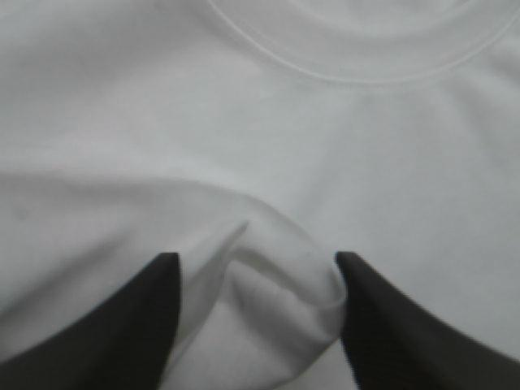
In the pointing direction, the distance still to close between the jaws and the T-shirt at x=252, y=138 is 4.7 cm.
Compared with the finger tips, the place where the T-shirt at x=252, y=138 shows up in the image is higher.
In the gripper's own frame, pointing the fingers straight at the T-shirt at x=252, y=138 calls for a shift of 0.3 cm to the left and 3.1 cm up.
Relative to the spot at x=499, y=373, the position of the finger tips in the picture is higher.
